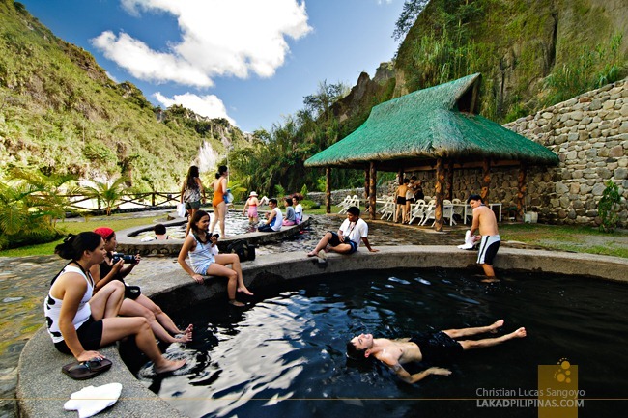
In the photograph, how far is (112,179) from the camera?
106ft

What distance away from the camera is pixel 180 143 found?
4869 centimetres

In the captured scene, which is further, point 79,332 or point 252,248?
point 252,248

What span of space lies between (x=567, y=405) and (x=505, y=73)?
75.2ft

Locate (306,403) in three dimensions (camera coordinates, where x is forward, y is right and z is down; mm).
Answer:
(2293, -56, 1501)

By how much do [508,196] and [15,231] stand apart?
16854mm

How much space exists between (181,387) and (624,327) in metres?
4.88

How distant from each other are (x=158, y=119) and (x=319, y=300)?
56.6m

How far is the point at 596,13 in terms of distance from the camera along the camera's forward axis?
15.8 metres

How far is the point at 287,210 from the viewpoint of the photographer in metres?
9.13

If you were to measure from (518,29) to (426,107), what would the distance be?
14.4 metres

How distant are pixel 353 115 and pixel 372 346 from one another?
3052 centimetres

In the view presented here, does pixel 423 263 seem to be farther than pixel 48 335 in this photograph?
Yes

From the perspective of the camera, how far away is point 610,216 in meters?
8.97

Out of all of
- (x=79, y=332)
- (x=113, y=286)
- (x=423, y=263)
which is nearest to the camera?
(x=79, y=332)

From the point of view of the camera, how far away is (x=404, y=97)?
14039mm

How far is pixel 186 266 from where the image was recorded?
13.2ft

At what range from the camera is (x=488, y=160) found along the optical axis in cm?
1020

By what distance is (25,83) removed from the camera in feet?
92.1

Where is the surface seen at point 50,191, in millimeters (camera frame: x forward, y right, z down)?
(8172, -7255, -479)

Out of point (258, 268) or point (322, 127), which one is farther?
point (322, 127)

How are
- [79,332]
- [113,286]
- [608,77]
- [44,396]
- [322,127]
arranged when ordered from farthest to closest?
1. [322,127]
2. [608,77]
3. [113,286]
4. [79,332]
5. [44,396]

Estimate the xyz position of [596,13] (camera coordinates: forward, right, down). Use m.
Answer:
(15.81, 15.07, -10.46)
